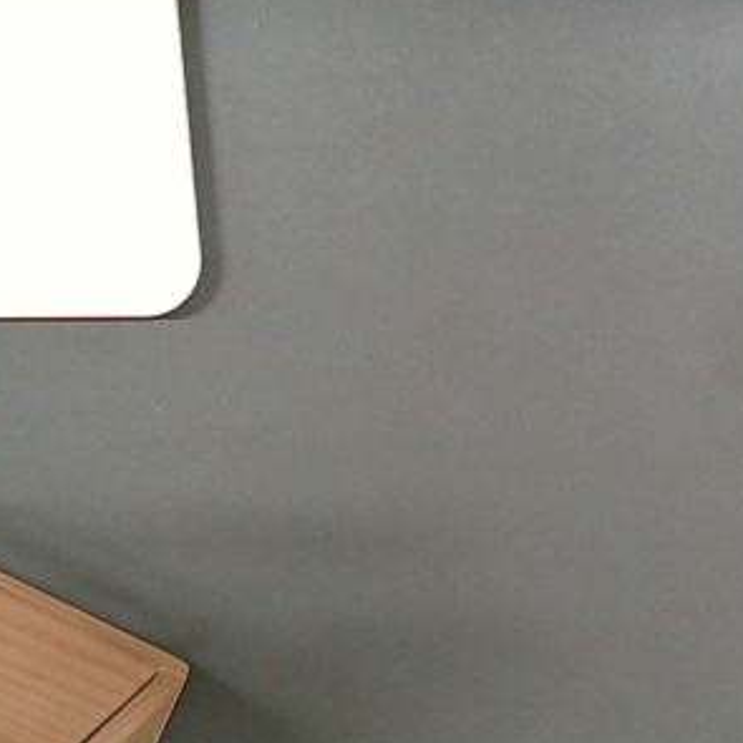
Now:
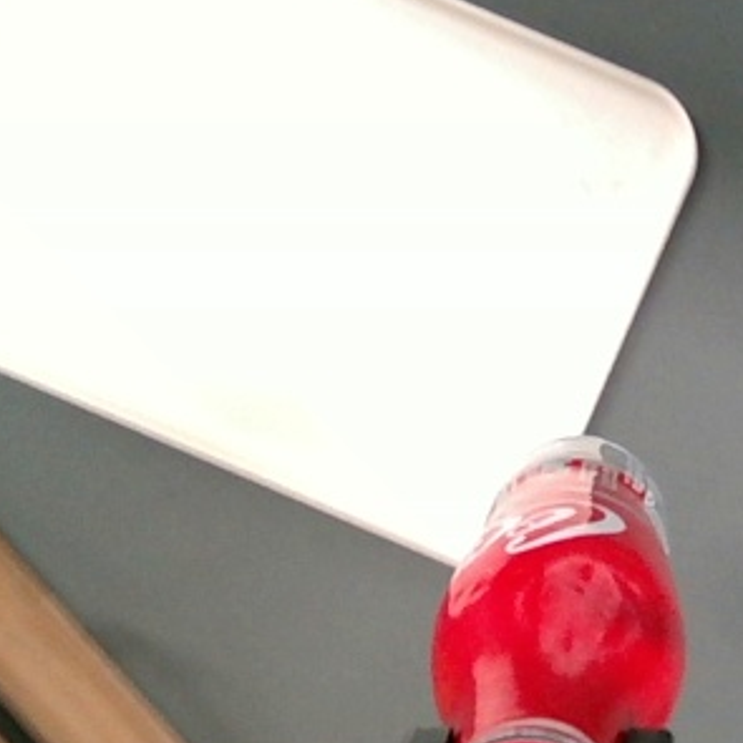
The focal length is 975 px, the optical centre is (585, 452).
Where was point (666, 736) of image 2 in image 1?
on the gripper
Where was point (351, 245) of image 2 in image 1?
out of view
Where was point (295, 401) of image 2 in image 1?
out of view
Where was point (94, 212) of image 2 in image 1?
out of view
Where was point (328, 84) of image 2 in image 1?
out of view
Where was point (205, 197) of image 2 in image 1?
out of view
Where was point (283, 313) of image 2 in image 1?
out of view
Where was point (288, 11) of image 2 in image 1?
out of view
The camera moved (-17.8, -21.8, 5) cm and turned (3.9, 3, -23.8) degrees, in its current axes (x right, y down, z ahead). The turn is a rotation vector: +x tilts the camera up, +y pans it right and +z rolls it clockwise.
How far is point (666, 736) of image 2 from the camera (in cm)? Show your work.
Same point in image 1: it moves with the camera, so can't triangulate
Estimated depth ≈ 14.5 cm
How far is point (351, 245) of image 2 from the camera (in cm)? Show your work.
Same point in image 1: out of view, so can't triangulate
Estimated depth ≈ 49.2 cm
